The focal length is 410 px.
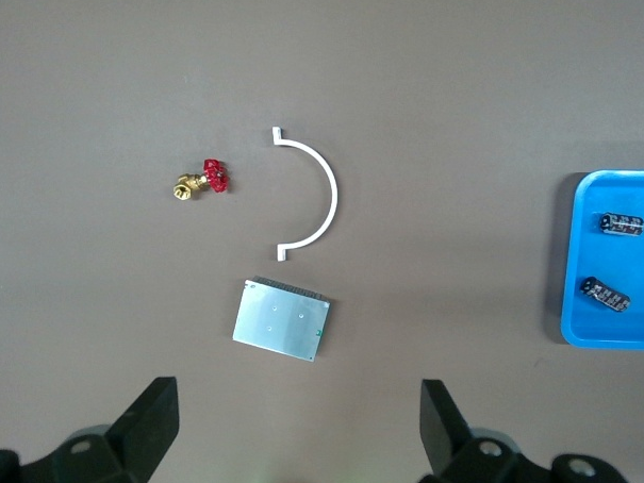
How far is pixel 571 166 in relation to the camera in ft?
1.98

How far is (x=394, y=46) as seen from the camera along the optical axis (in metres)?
0.59

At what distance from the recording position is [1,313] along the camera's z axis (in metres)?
0.69

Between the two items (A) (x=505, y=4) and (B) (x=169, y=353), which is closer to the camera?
(A) (x=505, y=4)

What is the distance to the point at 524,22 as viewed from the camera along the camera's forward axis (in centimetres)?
57.9

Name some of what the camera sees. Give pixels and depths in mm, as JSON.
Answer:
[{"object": "capacitors", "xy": [621, 225], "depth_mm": 579}, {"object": "tray", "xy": [568, 305], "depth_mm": 598}]

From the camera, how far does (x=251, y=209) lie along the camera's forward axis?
0.64 meters

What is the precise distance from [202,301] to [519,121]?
557 millimetres

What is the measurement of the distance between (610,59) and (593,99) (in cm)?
5.8

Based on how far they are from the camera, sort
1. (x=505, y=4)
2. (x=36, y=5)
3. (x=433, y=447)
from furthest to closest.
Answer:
(x=36, y=5) > (x=505, y=4) > (x=433, y=447)

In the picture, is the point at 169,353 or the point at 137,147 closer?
the point at 137,147

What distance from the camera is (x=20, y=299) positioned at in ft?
2.24

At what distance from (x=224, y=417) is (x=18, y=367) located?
36.2 cm

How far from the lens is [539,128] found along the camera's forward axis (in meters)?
0.60

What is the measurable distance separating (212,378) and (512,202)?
21.76 inches

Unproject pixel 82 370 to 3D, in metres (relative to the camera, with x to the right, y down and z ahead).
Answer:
(-0.406, 0.219, 0.694)

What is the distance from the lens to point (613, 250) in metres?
0.61

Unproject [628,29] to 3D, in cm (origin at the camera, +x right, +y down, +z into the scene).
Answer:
(42.8, -29.7, 57.3)
